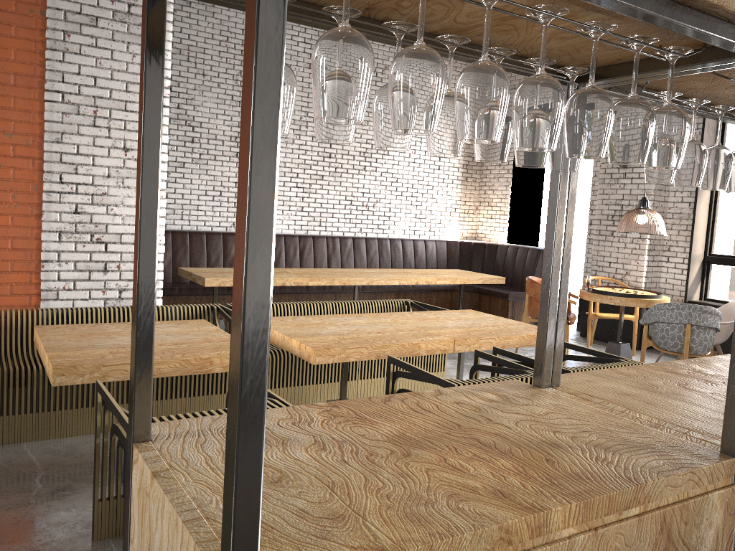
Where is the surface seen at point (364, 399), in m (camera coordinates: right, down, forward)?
(-0.01, 0.36, 1.69)

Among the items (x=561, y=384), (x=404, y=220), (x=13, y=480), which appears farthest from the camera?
(x=404, y=220)

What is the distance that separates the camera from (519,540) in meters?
1.07

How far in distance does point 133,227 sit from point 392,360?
2334mm

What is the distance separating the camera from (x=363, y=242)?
943cm

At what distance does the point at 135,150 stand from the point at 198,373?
220 cm

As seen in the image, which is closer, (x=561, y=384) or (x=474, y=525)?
(x=474, y=525)

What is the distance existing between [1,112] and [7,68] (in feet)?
0.98

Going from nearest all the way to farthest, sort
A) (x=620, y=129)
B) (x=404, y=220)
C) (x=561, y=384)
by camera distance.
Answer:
(x=620, y=129)
(x=561, y=384)
(x=404, y=220)

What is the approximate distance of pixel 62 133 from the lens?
14.5 ft

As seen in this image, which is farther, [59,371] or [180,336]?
[180,336]

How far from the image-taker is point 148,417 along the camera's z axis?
1.30m

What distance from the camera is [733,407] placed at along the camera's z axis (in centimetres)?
143

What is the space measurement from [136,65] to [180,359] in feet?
8.29

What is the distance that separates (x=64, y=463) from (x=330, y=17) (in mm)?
3235

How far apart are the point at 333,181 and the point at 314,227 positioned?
0.77 meters

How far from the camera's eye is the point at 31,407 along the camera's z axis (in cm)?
442

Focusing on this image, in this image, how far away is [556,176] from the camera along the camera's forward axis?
6.14 ft

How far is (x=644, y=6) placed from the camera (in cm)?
116

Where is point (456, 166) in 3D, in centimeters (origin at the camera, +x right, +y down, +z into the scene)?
(152, -164, 1080)

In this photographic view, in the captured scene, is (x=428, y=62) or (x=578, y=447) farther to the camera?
(x=578, y=447)

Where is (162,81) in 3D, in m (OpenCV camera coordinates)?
(-0.40, -0.35, 1.25)

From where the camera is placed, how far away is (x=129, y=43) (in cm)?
458
